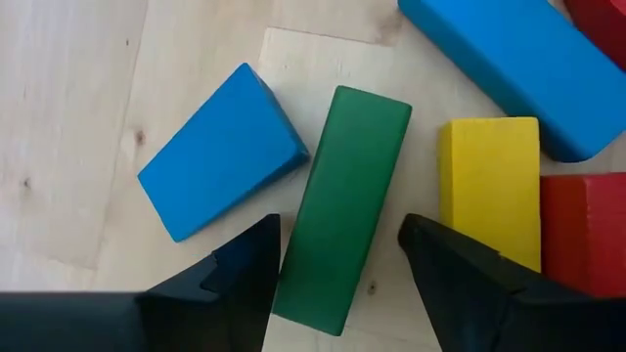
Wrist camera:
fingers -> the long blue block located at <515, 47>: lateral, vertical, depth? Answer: Looks like 44 millimetres to the right, 60 millimetres up and 4 millimetres back.
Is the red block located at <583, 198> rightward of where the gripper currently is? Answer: yep
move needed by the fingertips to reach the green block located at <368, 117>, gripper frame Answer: To get to the green block located at <368, 117>: 5 millimetres to the right, 41 millimetres up and 7 millimetres back.
